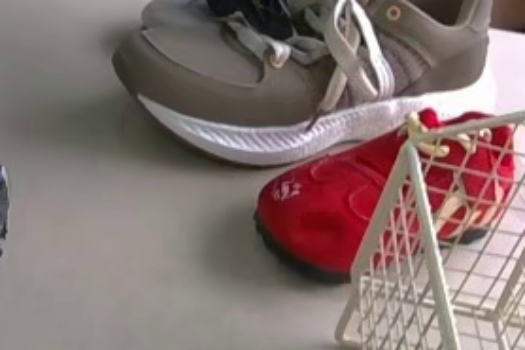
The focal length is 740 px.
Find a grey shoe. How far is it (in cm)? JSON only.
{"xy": [246, 97], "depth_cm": 41.1}
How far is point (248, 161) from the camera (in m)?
0.414
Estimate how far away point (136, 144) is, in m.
0.417
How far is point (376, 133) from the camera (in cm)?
45.2
